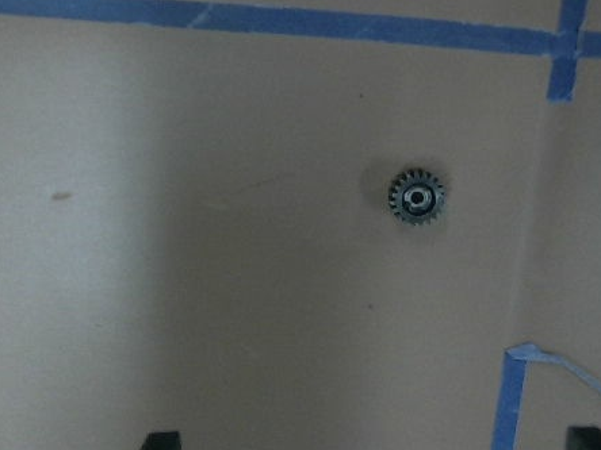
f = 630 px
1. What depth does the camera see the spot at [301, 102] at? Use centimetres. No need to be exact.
24 centimetres
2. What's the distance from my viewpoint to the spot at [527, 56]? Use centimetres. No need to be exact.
24 centimetres
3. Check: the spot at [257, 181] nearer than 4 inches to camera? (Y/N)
N
